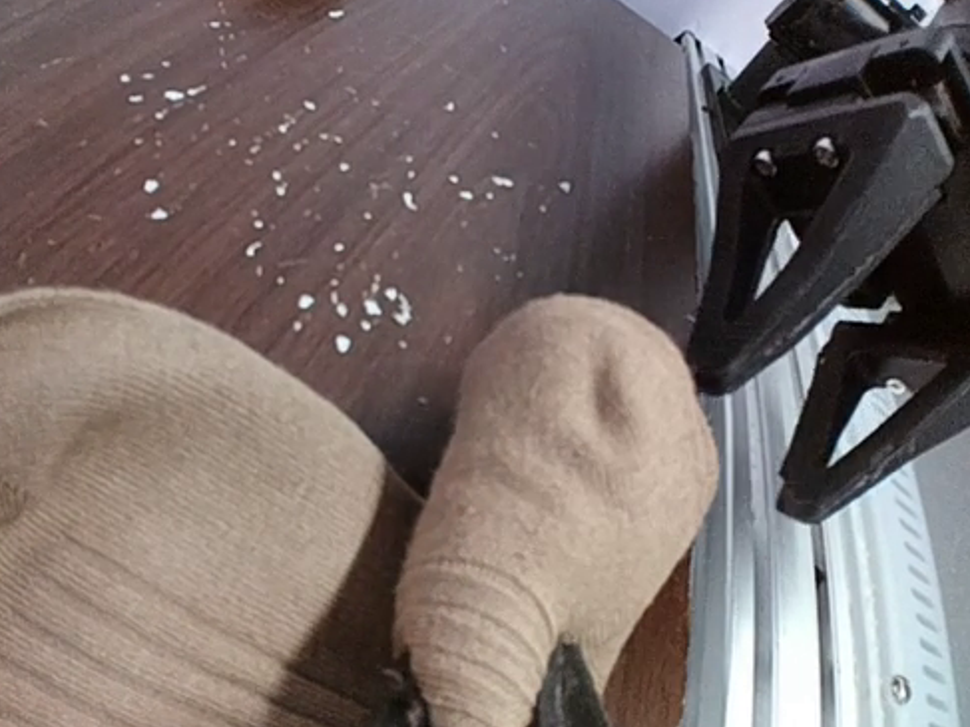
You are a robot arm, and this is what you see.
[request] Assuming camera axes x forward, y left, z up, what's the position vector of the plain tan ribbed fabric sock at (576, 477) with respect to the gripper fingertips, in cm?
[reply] (0.2, -1.3, 3.1)
